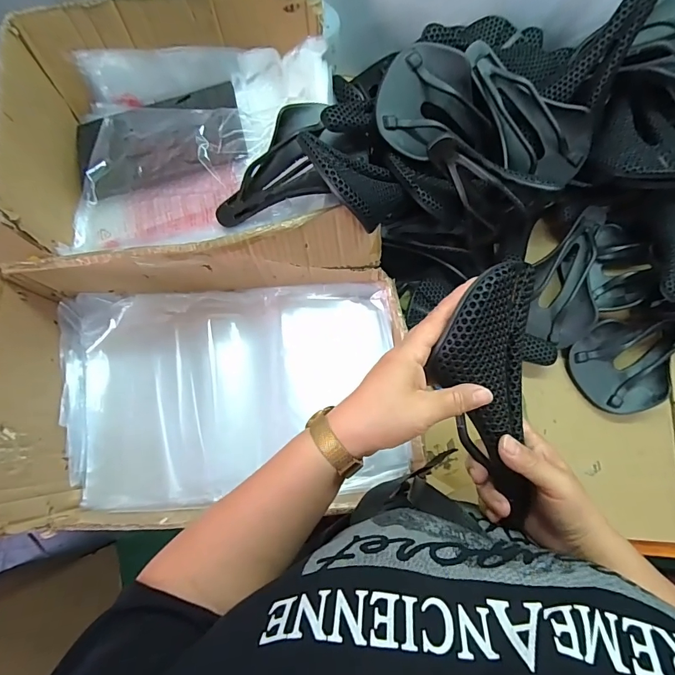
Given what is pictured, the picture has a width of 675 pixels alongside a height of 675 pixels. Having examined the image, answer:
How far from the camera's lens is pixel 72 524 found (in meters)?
0.446

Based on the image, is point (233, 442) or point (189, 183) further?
point (189, 183)

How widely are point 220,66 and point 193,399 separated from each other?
49.0 cm

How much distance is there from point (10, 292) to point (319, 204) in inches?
14.74

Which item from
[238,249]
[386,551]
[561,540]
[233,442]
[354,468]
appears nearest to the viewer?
[386,551]

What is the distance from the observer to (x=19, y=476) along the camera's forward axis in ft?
1.438

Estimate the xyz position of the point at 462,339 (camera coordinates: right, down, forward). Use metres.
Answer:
(0.094, 0.002, 0.300)

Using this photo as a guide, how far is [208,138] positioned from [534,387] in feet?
1.970

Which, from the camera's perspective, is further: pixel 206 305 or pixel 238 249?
pixel 206 305

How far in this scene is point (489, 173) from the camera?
1.533 ft

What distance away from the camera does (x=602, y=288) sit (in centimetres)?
61.5

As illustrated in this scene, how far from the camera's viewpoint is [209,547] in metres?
0.285

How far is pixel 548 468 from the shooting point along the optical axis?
0.323 m

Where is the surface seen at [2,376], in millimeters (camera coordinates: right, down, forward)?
(-344, 40, 431)

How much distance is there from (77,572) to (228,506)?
1049 millimetres

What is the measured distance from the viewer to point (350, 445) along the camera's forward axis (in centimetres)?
29.7

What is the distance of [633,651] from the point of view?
18.2 cm

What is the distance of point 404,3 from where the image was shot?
0.652m

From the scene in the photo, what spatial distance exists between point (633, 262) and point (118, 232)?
2.652 feet

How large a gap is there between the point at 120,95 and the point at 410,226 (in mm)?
483

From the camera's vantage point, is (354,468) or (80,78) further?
(80,78)

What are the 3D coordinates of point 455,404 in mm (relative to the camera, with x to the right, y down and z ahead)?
(90, 50, 303)

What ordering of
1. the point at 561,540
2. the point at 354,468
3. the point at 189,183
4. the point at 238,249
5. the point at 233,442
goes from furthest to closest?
the point at 189,183
the point at 233,442
the point at 238,249
the point at 561,540
the point at 354,468
